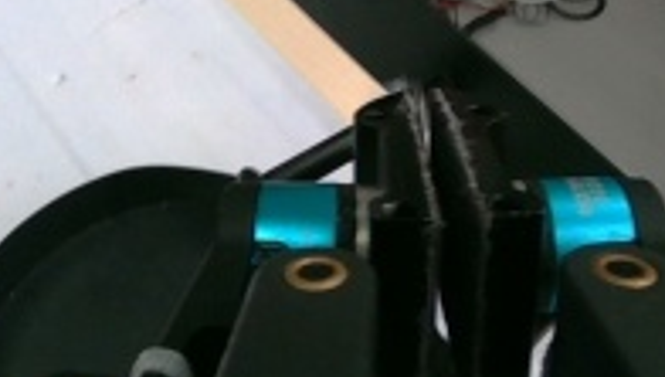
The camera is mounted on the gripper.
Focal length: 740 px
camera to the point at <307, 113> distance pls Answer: The point at <307, 113> sits 345 mm from the camera.
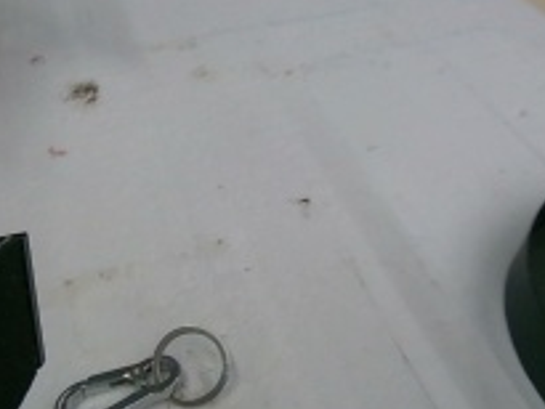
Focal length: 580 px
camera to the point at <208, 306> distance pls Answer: The point at <208, 306> sits 245 mm from the camera.
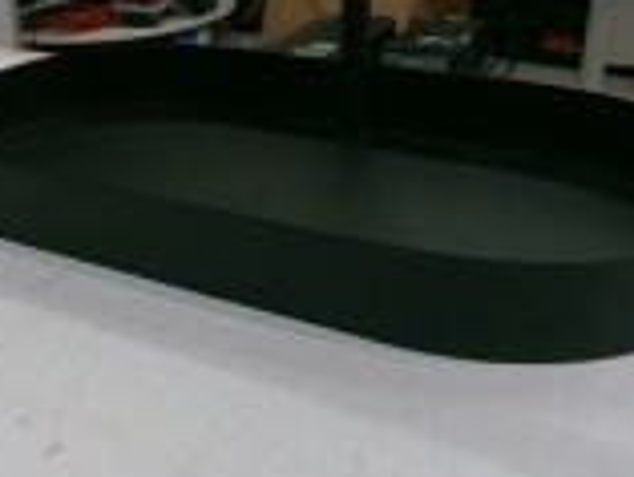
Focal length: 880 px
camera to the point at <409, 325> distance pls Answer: The point at <409, 325> sits 237 mm from the camera.
